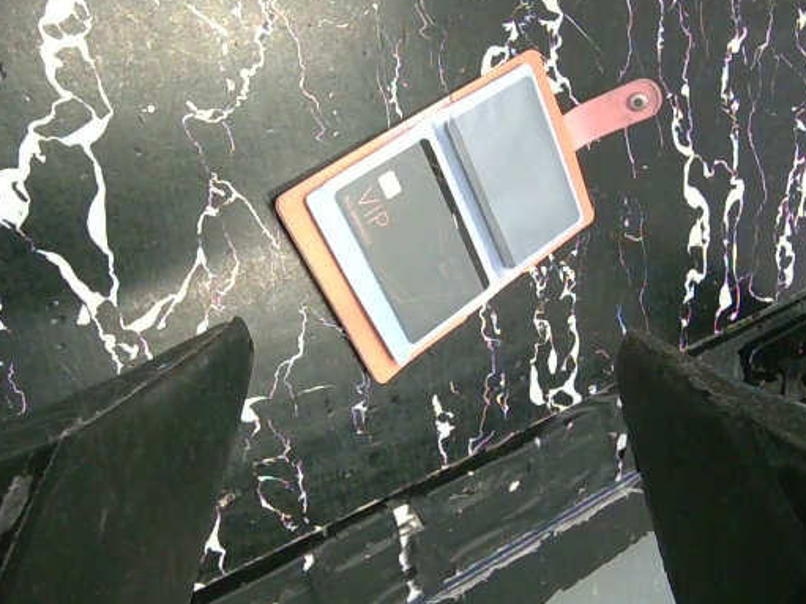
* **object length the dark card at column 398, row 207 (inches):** 3.2
